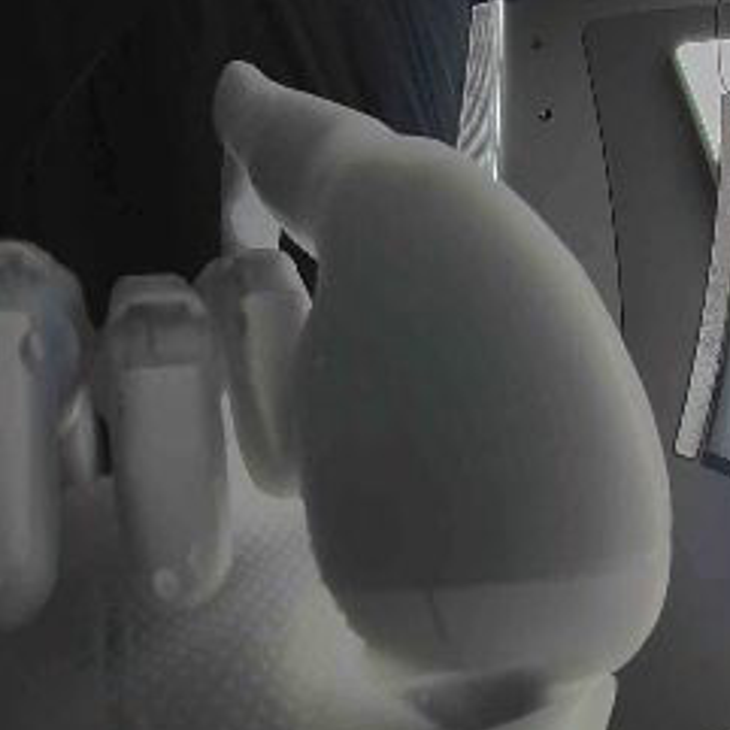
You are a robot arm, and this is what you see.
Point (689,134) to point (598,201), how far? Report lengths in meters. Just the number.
0.53

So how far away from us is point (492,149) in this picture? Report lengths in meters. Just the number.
1.67

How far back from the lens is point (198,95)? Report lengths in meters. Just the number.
0.54

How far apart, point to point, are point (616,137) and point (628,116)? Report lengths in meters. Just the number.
0.13

